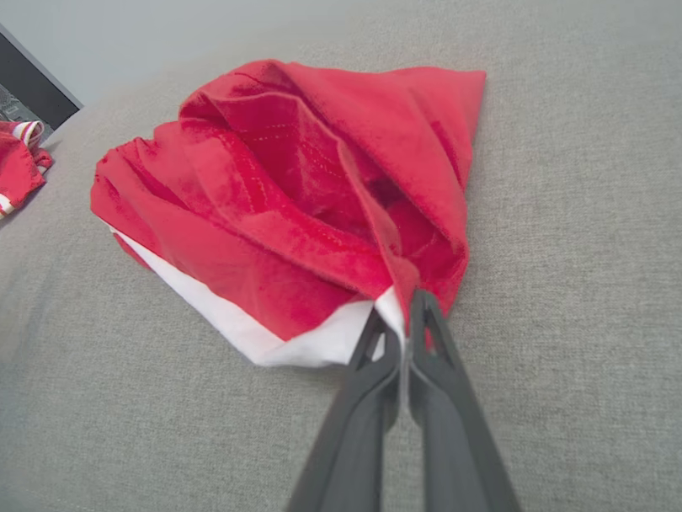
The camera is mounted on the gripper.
Edge to edge, how wide is the garment at x=285, y=204, in centimeters? Just the number.

11.7

